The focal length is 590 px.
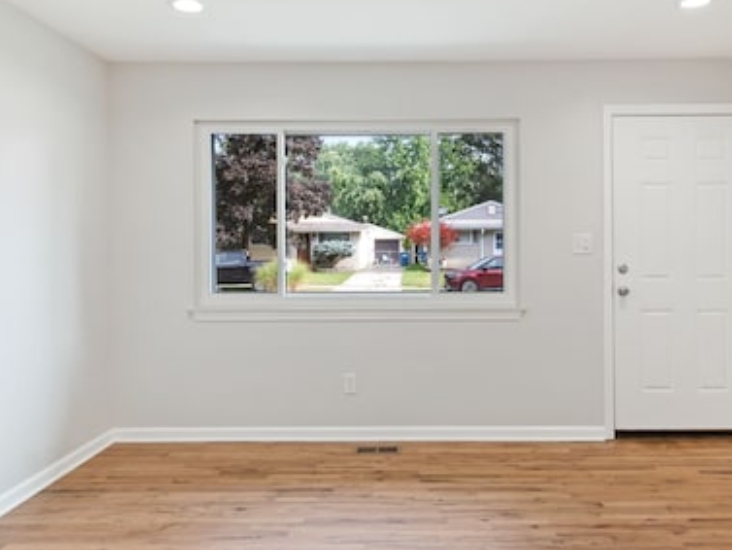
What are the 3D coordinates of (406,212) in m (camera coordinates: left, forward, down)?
(-0.27, 3.75, -0.40)

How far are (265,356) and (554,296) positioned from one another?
1842 millimetres

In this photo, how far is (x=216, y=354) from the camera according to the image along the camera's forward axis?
380 centimetres

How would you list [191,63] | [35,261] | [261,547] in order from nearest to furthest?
[261,547]
[35,261]
[191,63]

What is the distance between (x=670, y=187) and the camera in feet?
11.4

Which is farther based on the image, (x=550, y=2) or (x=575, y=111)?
(x=575, y=111)

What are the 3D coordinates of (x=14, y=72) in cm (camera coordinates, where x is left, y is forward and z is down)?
(167, 294, -97)

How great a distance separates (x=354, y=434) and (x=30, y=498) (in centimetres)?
169

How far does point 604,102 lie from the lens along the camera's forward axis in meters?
3.48

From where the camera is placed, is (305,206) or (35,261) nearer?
(35,261)

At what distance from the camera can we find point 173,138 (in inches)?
148

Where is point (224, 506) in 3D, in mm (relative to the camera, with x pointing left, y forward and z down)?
(647, 2877, 1072)

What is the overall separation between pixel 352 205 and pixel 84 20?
173 centimetres

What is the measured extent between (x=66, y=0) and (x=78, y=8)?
0.29 feet

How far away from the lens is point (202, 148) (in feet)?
12.4

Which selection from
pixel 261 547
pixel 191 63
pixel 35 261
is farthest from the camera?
pixel 191 63

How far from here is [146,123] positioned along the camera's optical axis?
3.77m

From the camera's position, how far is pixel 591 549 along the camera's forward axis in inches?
91.7

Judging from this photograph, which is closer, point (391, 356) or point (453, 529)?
point (453, 529)

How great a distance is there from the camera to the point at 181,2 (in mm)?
2767

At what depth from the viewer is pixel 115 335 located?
3845 millimetres

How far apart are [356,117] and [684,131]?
2.03m

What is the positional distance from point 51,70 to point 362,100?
1681mm
